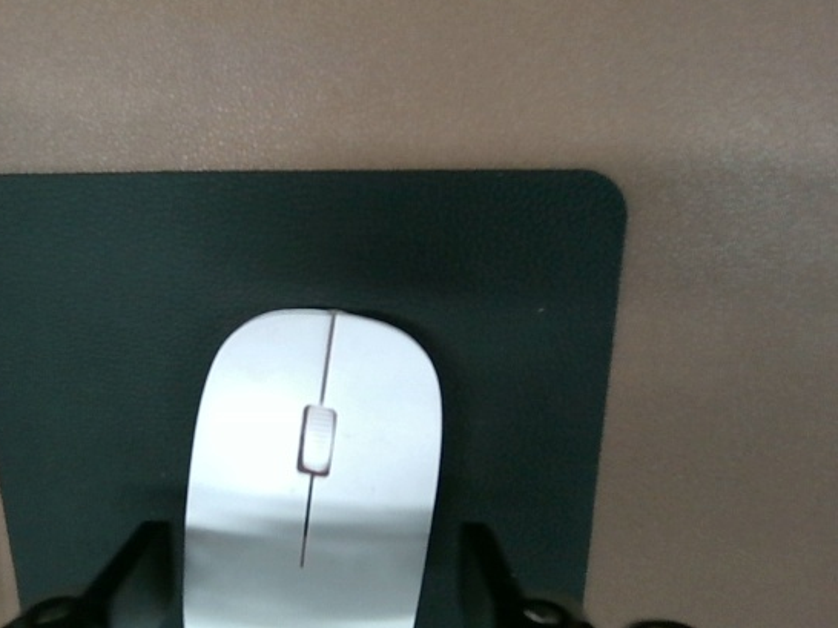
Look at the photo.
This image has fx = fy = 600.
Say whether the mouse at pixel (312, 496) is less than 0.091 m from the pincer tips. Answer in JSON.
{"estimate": true}

